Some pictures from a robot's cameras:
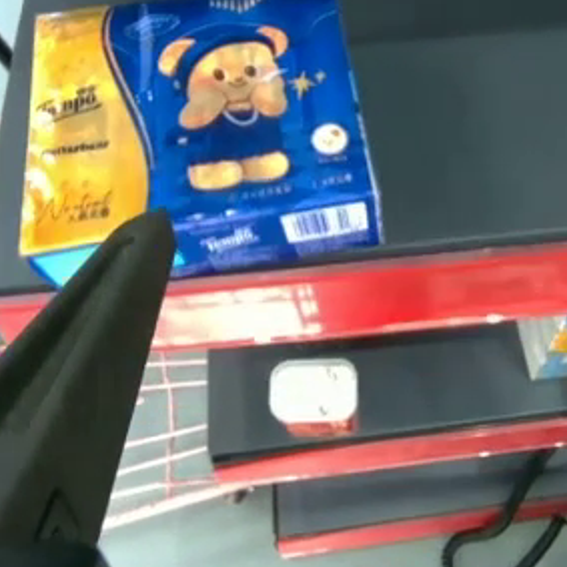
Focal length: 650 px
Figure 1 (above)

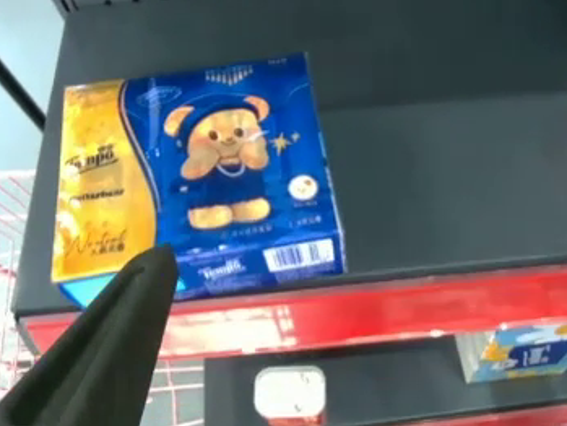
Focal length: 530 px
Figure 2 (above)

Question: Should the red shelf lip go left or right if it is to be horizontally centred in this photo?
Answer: Left

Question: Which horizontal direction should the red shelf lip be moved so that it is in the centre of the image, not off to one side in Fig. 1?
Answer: Left

